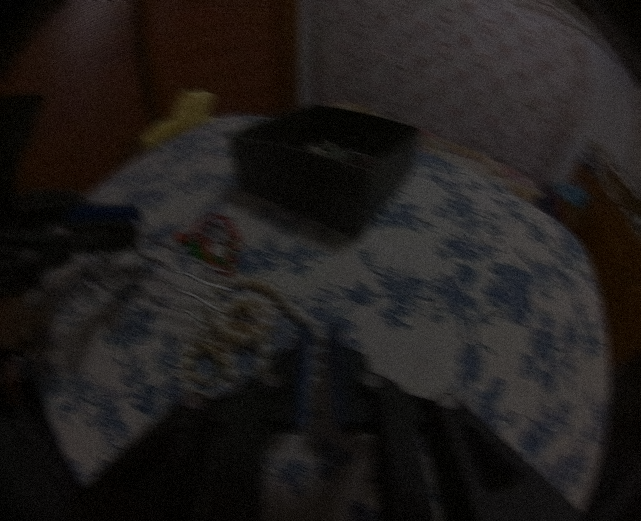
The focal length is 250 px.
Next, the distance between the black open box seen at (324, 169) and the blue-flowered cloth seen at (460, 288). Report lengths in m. 0.121 metres
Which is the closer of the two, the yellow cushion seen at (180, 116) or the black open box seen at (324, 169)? The black open box
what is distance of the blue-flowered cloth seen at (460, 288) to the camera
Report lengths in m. 0.150 metres
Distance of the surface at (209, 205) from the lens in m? 0.205 metres
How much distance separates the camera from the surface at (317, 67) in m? 1.642 metres
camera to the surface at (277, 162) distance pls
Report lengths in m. 0.166 metres
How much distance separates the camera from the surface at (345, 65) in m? 1.523 metres
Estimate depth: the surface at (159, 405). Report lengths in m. 0.099 metres
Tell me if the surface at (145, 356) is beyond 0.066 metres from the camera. Yes
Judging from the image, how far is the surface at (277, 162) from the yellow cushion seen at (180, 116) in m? 0.570 metres
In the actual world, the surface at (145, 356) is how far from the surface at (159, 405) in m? 0.033 metres
